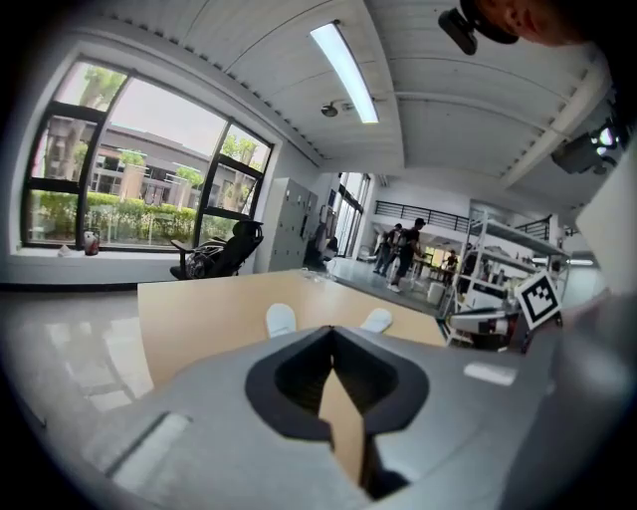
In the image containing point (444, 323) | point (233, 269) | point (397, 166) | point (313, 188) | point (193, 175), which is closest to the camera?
point (233, 269)

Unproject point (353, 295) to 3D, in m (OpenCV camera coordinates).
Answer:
(0.181, 0.260, 0.848)

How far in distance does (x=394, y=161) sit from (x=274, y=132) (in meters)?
2.203

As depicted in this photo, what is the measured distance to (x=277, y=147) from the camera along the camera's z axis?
2.310m

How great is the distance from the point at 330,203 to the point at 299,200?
5.912 ft

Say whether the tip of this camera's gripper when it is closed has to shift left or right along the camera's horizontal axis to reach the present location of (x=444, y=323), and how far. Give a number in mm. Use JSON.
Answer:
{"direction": "right", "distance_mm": 2011}

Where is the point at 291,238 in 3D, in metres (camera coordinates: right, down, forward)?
(-0.547, -0.218, 2.518)

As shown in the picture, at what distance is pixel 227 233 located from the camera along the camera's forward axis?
220.5 centimetres

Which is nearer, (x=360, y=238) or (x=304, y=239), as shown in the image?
(x=304, y=239)

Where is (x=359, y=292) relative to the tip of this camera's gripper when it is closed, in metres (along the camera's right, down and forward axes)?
(0.229, 0.212, 0.818)

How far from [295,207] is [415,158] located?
2322 millimetres

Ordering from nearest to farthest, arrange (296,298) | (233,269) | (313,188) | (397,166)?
1. (296,298)
2. (233,269)
3. (397,166)
4. (313,188)

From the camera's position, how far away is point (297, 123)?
2.010m

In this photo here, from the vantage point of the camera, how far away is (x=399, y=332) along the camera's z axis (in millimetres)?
513

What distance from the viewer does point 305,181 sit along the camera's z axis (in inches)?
118.84

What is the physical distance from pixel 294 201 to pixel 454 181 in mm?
2890

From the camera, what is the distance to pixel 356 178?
416.8cm

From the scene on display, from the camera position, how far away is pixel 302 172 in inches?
113.46

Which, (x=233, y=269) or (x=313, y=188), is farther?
(x=313, y=188)

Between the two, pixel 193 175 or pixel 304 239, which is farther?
pixel 304 239

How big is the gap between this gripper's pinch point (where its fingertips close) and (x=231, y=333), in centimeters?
36.3

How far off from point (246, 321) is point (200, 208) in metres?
2.143

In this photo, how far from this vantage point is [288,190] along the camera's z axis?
2.205 meters

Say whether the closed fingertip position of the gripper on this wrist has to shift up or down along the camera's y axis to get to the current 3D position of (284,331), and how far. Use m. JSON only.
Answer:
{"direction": "down", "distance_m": 0.165}

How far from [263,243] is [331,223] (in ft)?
5.999

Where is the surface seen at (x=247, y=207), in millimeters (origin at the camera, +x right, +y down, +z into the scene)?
(-1339, -772, 2422)

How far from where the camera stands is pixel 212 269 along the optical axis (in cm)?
99.7
